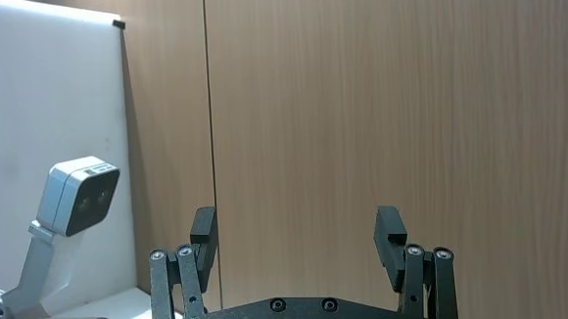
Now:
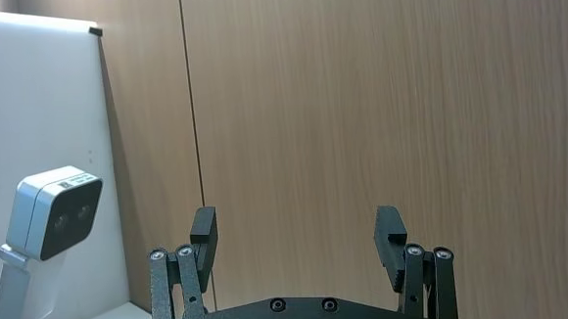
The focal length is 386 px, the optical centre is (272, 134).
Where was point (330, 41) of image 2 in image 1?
[348, 46]
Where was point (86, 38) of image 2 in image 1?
[109, 30]
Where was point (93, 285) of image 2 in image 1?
[103, 268]
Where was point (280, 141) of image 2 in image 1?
[294, 139]
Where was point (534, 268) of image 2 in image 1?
[531, 272]
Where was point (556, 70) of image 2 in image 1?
[562, 86]
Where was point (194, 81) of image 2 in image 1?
[213, 77]
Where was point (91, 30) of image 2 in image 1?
[115, 23]
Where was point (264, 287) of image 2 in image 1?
[270, 278]
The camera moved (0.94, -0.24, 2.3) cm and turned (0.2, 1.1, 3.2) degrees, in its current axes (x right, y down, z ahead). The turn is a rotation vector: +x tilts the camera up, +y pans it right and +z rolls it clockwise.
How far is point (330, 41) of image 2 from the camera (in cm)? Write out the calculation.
In image 1: (348, 46)
Lens distortion: small
Without the rotation = (348, 46) rotated by (-0.2, -1.1, -3.2) degrees = (335, 44)
Disparity in x = 335 - 330 = 5 px, too small to triangulate
Estimated depth ≈ 46.5 cm
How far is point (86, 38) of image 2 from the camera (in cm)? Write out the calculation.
In image 1: (109, 30)
Lens distortion: small
Without the rotation = (109, 30) rotated by (-0.2, -1.1, -3.2) degrees = (95, 40)
Disparity in x = 95 - 86 = 9 px, too small to triangulate
Estimated depth ≈ 88.2 cm
